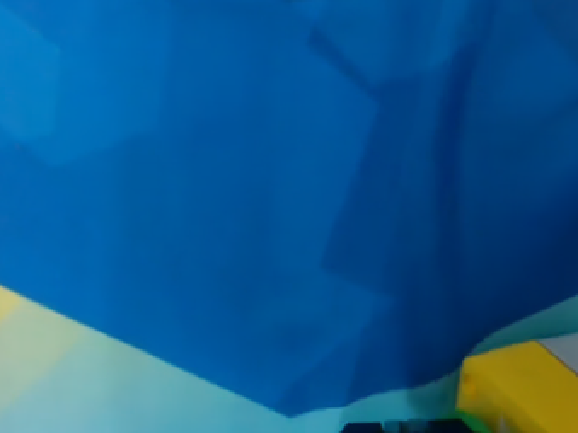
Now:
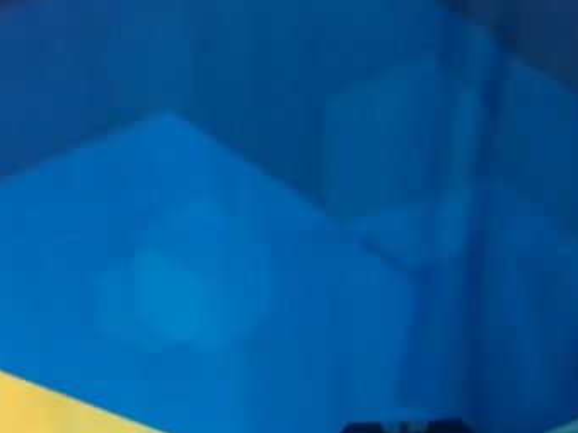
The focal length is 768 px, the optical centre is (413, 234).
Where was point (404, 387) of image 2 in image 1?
[341, 253]
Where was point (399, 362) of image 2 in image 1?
[340, 217]
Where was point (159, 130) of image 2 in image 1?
out of view
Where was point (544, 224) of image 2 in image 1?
[556, 56]
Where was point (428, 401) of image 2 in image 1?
[368, 275]
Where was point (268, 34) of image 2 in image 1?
out of view
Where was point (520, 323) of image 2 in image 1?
[500, 186]
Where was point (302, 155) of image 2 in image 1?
out of view
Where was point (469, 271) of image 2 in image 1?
[451, 106]
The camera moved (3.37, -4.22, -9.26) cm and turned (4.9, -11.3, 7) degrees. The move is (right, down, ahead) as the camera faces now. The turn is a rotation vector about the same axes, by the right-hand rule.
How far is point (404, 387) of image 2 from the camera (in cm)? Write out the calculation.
Match in image 1: (341, 253)
Lens distortion: small
With the camera's turn undone = (341, 253) rotated by (-4.9, 11.3, -7) degrees = (500, 319)
Disparity in x = 500 - 404 = 96 px
Pixels from centre = 500 - 413 = 87 px
Depth = (focal length × move right - pixels from centre × move ahead) / disparity = (768 × 3.37 - 87 × (-9.26)) / 96 = (2588.16 - (-805.62)) / 96 = 3393.78 / 96 = 35.4 cm
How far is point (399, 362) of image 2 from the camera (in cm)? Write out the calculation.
Match in image 1: (340, 217)
Lens distortion: small
With the camera's turn undone = (340, 217) rotated by (-4.9, 11.3, -7) degrees = (494, 283)
Disparity in x = 494 - 399 = 95 px
Pixels from centre = 494 - 413 = 81 px
Depth = (focal length × move right - pixels from centre × move ahead) / disparity = (768 × 3.37 - 81 × (-9.26)) / 95 = (2588.16 - (-750.06)) / 95 = 3338.22 / 95 = 35.1 cm
